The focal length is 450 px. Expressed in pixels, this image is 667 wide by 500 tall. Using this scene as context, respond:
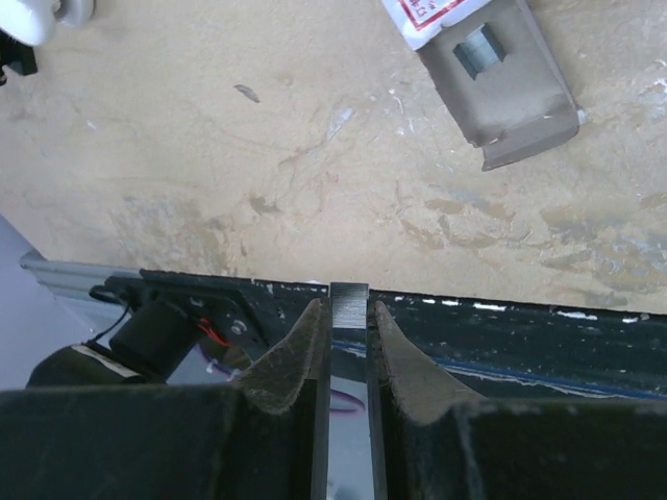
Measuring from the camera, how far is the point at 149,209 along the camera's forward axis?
1.178 feet

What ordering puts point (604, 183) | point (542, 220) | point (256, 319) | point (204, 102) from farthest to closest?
1. point (256, 319)
2. point (204, 102)
3. point (542, 220)
4. point (604, 183)

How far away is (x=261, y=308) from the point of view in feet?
1.256

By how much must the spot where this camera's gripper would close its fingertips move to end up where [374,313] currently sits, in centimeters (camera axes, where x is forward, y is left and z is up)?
(-1.9, -0.7, 1.0)

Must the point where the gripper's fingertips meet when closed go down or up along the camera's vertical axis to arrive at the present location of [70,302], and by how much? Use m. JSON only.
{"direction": "down", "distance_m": 0.042}

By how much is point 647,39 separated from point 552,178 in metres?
0.061

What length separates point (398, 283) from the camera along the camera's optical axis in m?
0.281

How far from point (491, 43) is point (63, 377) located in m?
0.372

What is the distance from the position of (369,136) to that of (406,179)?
0.091ft

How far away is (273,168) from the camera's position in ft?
0.853

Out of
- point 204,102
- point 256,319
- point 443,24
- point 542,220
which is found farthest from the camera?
point 256,319

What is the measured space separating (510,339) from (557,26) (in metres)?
0.176

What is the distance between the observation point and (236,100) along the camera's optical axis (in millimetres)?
238

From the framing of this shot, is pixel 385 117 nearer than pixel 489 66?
No

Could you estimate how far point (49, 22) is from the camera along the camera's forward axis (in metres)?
0.215

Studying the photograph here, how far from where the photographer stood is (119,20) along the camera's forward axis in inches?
9.32

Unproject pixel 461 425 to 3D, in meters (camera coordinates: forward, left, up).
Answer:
(0.035, -0.010, -0.014)

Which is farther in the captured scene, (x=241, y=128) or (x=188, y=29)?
(x=241, y=128)

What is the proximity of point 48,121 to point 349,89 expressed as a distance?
255 mm

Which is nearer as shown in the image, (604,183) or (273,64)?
(604,183)

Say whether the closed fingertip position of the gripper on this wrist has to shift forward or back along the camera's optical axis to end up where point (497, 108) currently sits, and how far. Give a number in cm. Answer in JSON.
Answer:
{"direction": "forward", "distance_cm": 2.3}

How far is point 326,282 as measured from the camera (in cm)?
31.8

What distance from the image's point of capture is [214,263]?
1.221 ft

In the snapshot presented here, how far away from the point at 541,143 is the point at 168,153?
0.742 feet

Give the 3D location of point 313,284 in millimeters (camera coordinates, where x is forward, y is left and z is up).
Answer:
(326, 14, -25)

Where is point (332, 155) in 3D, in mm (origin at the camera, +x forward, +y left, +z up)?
(234, 0, 48)

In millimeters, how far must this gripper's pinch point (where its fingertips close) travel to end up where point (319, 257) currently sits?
154
